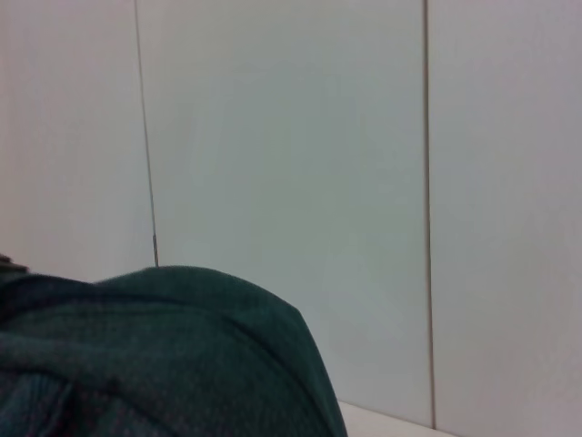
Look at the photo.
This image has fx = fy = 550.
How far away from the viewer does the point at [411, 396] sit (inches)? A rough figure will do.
18 inches
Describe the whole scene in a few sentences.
Most of the view is a pale, smooth wall split into panels by narrow vertical seams. A dark, rounded, fabric-like shape rises from the bottom left corner. The picture is slightly soft, and the wall has a faint pinkish tint towards its sides.
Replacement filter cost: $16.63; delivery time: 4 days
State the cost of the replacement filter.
$16.63
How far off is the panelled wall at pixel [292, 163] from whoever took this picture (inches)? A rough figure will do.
20 inches
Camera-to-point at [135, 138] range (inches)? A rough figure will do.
26 inches
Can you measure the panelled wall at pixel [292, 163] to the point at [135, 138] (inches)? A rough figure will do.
10 inches
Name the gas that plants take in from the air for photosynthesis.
Carbon dioxide
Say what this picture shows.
A dark, fabric-like object with seams fills the lower left, in front of a plain wall divided by thin vertical lines.
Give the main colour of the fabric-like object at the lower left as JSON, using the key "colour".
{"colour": "dark teal"}
